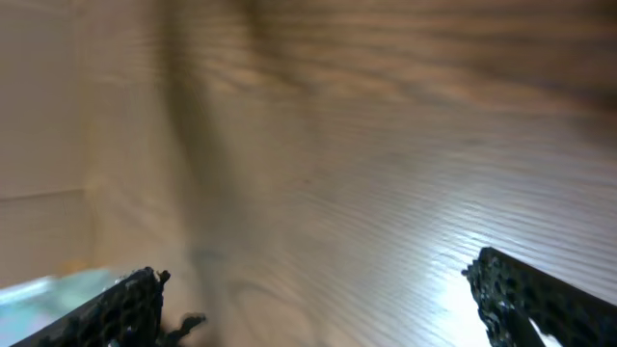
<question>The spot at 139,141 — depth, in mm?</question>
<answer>490</answer>
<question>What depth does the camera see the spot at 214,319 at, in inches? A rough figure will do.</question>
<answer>15</answer>
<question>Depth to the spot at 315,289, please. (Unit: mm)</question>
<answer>253</answer>
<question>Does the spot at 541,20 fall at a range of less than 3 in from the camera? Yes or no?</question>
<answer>No.</answer>
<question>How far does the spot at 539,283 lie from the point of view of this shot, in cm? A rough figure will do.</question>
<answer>7</answer>
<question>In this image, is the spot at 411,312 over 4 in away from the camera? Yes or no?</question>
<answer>Yes.</answer>
